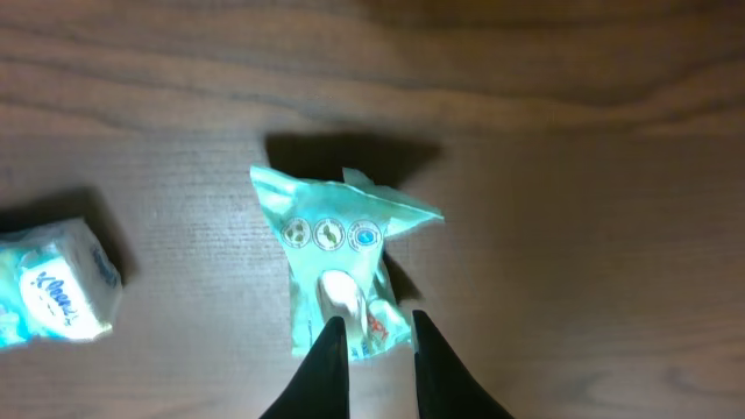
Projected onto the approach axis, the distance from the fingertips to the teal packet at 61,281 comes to 6.2cm.
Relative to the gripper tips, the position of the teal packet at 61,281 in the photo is higher.
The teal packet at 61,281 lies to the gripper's left.
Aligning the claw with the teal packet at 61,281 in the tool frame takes 13.4cm to the left and 2.5cm down.
